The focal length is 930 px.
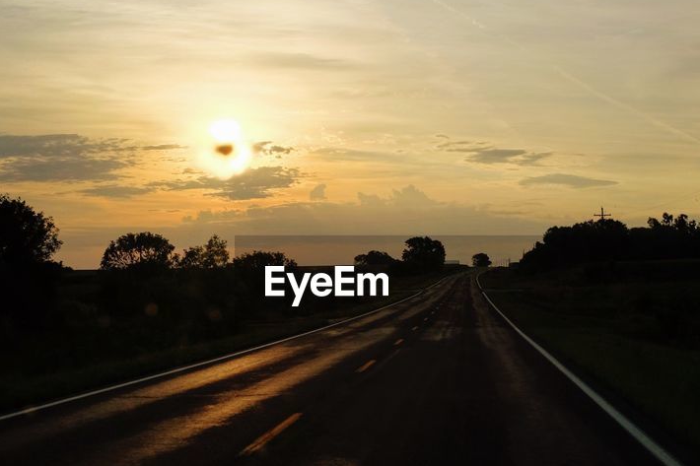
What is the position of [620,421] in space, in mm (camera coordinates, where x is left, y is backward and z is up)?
(-3652, -12217, -2548)

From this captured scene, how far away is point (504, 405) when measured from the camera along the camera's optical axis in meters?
14.1

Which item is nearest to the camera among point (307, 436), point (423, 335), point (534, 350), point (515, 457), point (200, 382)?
point (515, 457)

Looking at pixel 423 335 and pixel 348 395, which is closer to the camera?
pixel 348 395

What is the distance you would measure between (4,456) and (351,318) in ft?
139

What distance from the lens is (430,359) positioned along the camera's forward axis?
23756 millimetres

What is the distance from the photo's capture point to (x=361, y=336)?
115 feet

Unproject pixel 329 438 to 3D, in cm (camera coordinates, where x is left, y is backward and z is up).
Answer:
(24, -1120, -250)

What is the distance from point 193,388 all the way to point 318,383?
2.36 metres

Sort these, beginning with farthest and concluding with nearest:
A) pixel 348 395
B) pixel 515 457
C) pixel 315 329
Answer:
pixel 315 329 > pixel 348 395 > pixel 515 457

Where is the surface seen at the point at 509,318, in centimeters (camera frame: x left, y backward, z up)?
(-838, -4835, -454)

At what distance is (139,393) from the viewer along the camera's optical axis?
1688 centimetres

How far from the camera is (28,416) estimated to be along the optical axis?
13993mm

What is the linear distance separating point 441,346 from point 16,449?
19.0m

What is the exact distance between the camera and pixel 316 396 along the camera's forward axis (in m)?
15.8

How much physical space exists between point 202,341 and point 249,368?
1845 centimetres

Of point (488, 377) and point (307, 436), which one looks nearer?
point (307, 436)

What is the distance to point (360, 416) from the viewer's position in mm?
13207

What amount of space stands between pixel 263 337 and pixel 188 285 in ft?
109

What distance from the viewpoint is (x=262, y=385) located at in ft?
58.7

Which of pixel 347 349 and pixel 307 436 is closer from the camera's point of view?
pixel 307 436

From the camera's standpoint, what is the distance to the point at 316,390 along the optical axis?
1674 centimetres

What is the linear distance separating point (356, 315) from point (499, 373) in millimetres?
37797
